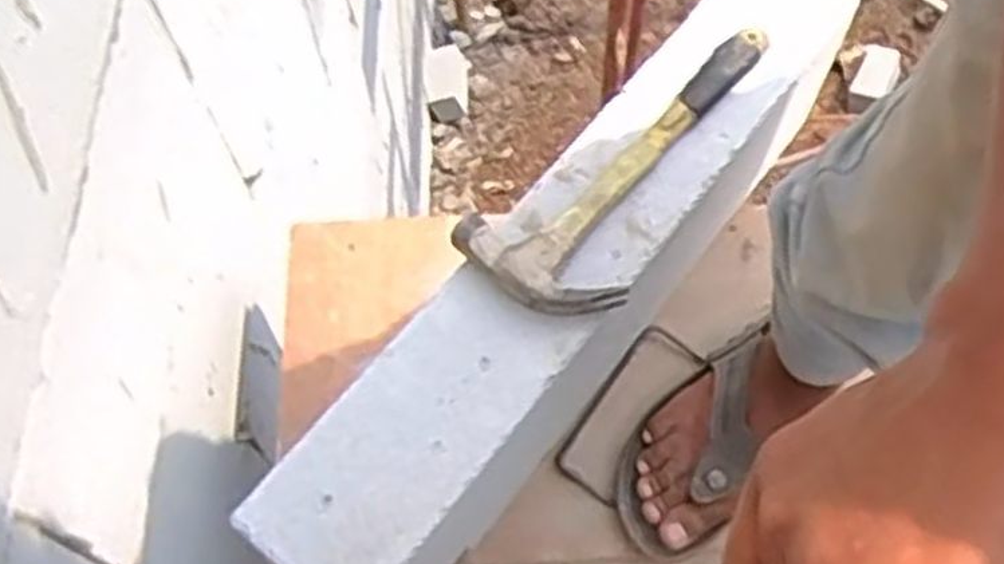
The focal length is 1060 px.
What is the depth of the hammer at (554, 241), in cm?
74.2
